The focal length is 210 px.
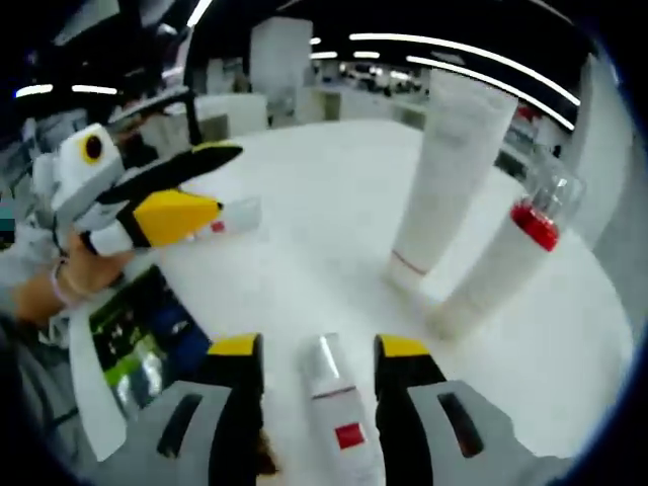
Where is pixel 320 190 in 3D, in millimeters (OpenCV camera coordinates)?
(-1, -77, 324)

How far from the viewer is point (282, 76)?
10.198 ft

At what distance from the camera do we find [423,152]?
0.127 metres

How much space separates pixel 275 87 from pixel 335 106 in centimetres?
137.6

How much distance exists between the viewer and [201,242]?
22.8cm

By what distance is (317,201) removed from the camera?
0.986 ft

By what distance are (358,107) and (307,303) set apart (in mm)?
2883

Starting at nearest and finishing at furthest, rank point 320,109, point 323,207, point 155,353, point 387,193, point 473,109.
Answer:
point 473,109, point 155,353, point 323,207, point 387,193, point 320,109

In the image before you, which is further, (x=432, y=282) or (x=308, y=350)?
(x=432, y=282)

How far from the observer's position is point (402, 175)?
395mm

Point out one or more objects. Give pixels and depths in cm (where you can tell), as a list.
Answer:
- red-collared bottle [506, 253]
- white counter [324, 223]: 26.6 cm
- tall white tube [446, 172]: 11.6 cm
- red label [349, 435]

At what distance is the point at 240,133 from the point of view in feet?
5.621

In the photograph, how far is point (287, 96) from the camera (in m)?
3.280

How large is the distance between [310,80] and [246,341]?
14.203ft

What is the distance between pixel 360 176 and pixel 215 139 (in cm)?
168.3

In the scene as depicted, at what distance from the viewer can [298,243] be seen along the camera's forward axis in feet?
0.779

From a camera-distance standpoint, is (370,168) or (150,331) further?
(370,168)

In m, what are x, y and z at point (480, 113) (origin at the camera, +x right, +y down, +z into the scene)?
(0.091, -0.073, 0.081)
